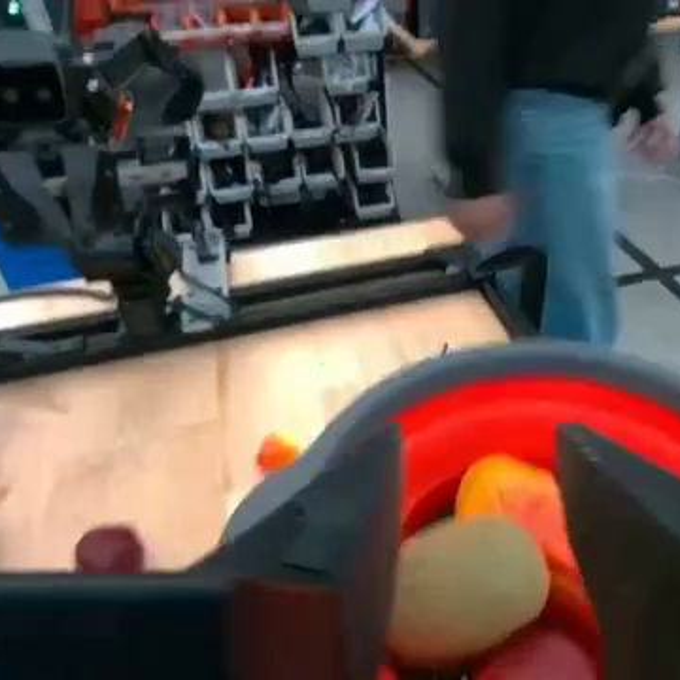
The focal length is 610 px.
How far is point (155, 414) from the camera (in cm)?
57.5
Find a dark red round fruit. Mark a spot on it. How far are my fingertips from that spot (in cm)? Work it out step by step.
Where the fingertips would meet: at (476, 447), depth: about 10.9 cm
Dark red round fruit: at (110, 546), depth: about 42.1 cm
Ahead = object depth - fingertip depth = 42.1 - 10.9 = 31.2 cm
Right of the fingertips: about -22.4 cm
Down from the fingertips: about 12.3 cm
Total distance = sqrt(ahead^2 + right^2 + down^2) = sqrt(31.2^2 + (-22.4)^2 + 12.3^2) = 40.3 cm
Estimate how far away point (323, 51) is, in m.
2.047
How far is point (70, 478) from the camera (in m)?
0.517
